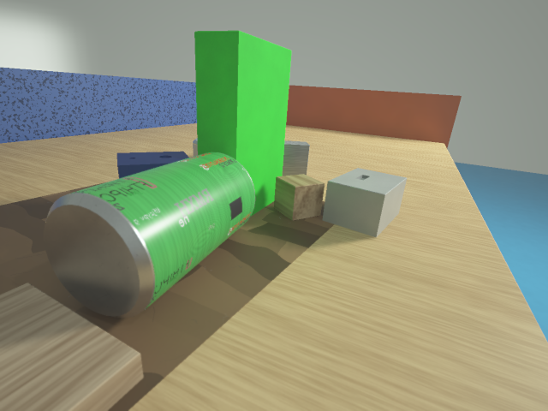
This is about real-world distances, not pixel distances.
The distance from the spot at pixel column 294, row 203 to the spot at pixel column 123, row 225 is 17.1 centimeters.
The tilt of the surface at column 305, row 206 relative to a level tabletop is 90 degrees.
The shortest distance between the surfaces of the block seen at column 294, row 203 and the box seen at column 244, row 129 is 0.8 centimeters.
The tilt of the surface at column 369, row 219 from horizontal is 90 degrees.
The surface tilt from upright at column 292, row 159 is 0 degrees.
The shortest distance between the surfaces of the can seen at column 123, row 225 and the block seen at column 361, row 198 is 7.6 centimeters.
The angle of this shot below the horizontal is 21 degrees.
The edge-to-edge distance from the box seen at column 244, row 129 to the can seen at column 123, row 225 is 0.5 centimeters.
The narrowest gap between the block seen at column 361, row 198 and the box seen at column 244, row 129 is 6.1 centimeters.
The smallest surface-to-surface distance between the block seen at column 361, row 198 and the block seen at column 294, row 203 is 0.7 centimeters.
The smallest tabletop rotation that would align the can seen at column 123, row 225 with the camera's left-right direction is 70 degrees.
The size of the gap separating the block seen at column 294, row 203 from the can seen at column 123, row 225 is 4.9 centimeters.
